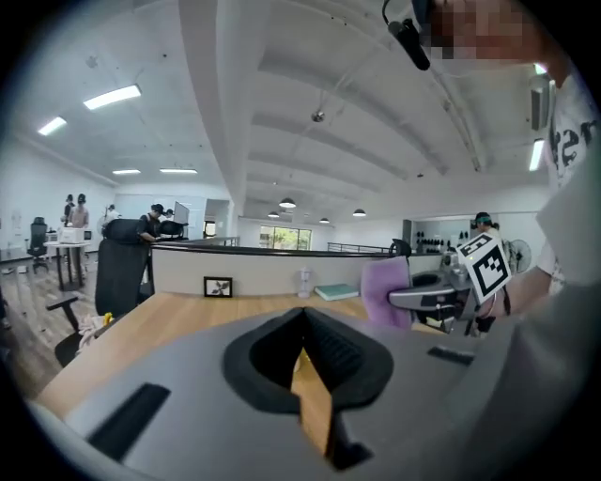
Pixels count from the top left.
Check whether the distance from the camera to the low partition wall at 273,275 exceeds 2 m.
No.
